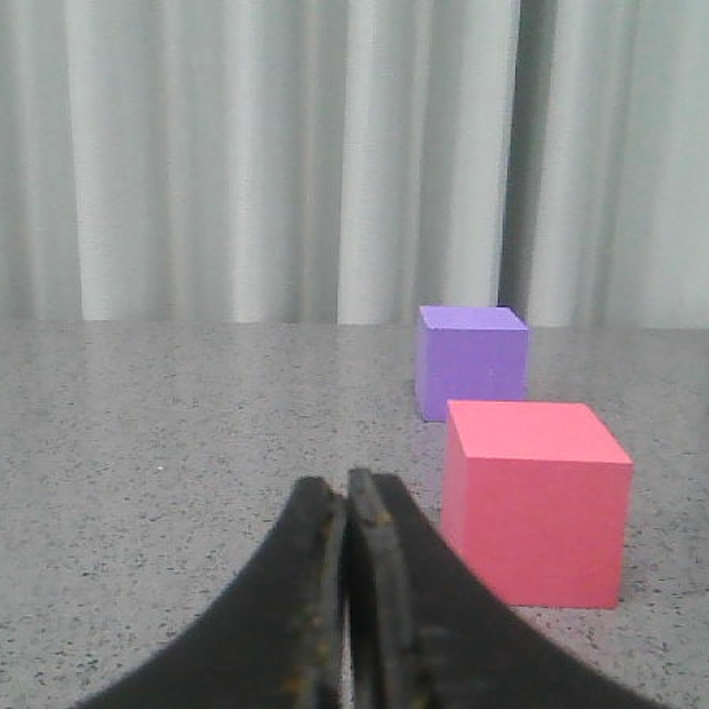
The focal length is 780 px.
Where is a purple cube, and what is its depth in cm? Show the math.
Position in the image: (472, 348)
Endpoints: (417, 362), (526, 365)
Apparent size = √((526 − 417)² + (365 − 362)²) = 109 px
Real size ≈ 6.5 cm
Distance from the camera = focal length × real size ÷ apparent size = 780 × 6.5 ÷ 109 = 46.5 cm
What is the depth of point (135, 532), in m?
0.34
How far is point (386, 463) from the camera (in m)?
0.42
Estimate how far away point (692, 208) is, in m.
0.70
